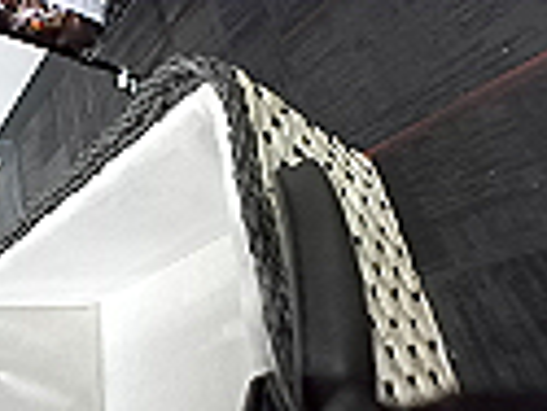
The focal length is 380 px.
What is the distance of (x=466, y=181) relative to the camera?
2.064 ft

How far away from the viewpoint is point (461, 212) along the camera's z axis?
24.76 inches

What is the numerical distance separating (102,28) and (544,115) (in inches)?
37.26

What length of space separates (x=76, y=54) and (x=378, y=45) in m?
0.75

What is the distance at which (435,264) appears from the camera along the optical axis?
2.118 feet

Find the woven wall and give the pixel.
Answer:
(369, 242)

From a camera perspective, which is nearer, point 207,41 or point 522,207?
point 522,207

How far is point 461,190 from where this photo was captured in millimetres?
631

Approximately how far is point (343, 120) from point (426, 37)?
0.19 metres

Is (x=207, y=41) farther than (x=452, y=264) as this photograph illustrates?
Yes

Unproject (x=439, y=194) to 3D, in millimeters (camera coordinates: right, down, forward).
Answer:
(267, -18, 649)

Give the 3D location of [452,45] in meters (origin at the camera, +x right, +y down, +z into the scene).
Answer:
(0.289, -0.259, 0.653)

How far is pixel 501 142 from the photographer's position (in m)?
0.60

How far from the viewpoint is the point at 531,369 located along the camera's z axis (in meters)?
0.56

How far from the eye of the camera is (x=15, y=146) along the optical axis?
68.92 inches

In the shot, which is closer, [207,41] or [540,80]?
[540,80]

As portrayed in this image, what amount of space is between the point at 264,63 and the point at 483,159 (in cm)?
49.8

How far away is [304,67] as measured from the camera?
2.676 feet
